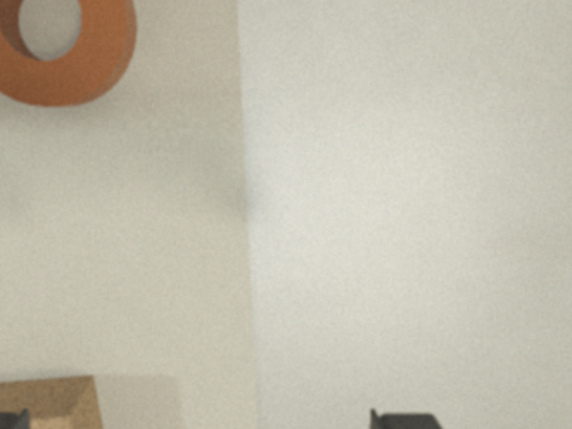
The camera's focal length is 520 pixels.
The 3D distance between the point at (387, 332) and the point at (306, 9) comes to 5.9 inches.
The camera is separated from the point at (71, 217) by 8.8 inches.
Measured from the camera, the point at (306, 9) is 8.6 inches away.
